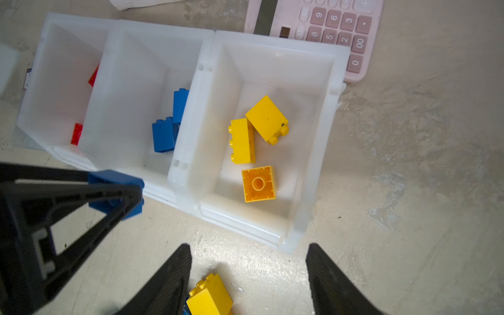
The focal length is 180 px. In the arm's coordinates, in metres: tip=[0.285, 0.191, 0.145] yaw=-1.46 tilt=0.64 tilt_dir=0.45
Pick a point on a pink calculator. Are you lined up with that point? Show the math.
Pink calculator: pixel (327, 27)
Going straight down, the gripper lands at: (270, 217)
Gap right in the image: about 0.069 m
Gap up in the image: about 0.200 m
Image right, in the arm's axes = (cos(yaw), sin(yaw)) = (cos(-1.46), sin(-1.46)) = (0.111, -0.994)
Image up, in the arm's axes = (-sin(yaw), cos(yaw)) = (0.994, 0.111)
Move = gap right * image right + gap up * image up = 0.069 * (0.111, -0.994) + 0.200 * (0.994, 0.111) = (0.206, -0.046) m
Goal = tip + move = (0.285, 0.191) + (0.206, -0.046) = (0.491, 0.145) m
Distance to move = sqrt(0.206^2 + (-0.046)^2) = 0.211 m
Lined up (within 0.02 m)? 0.211 >= 0.02, so no
